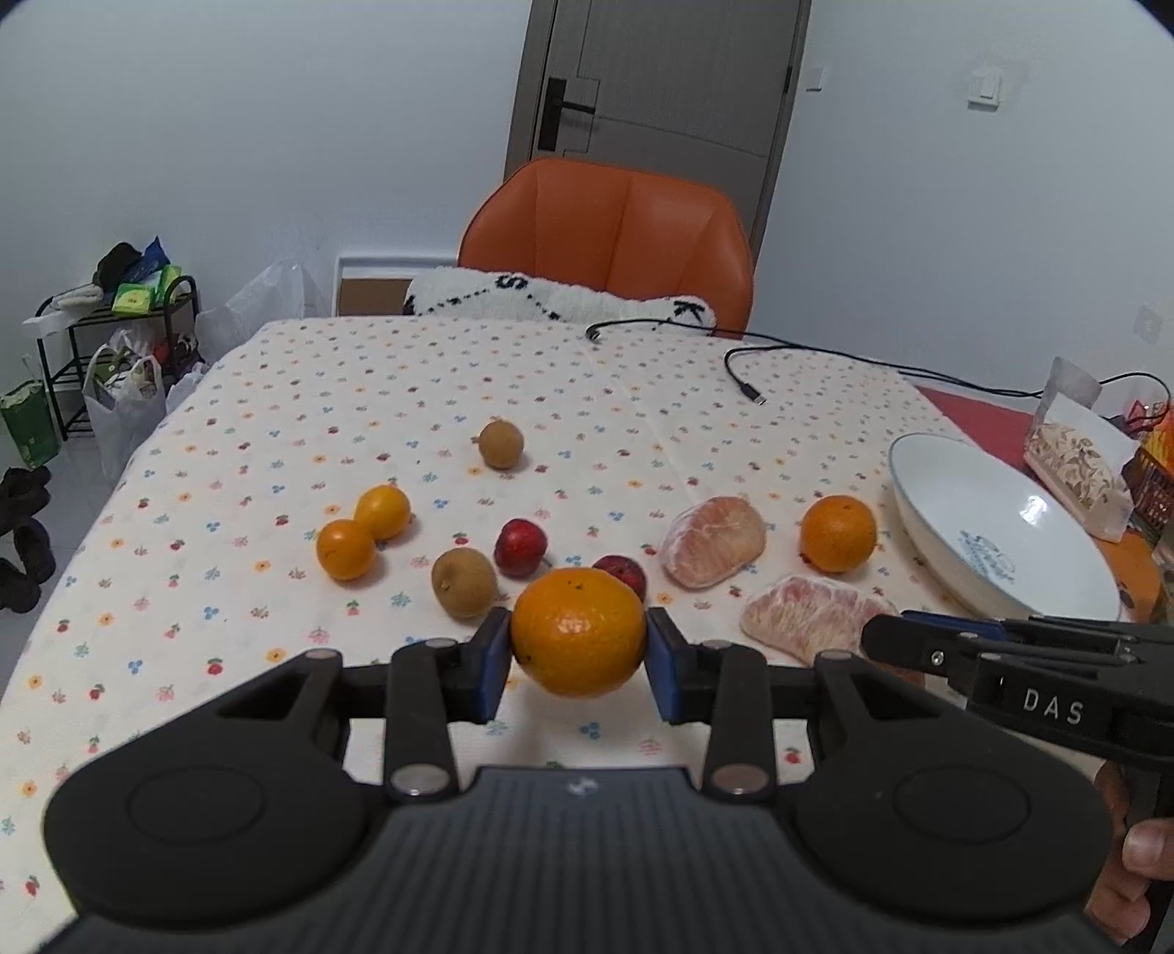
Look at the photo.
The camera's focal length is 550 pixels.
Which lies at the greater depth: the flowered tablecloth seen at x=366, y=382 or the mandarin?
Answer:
The flowered tablecloth, I'd say.
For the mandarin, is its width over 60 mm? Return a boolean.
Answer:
False
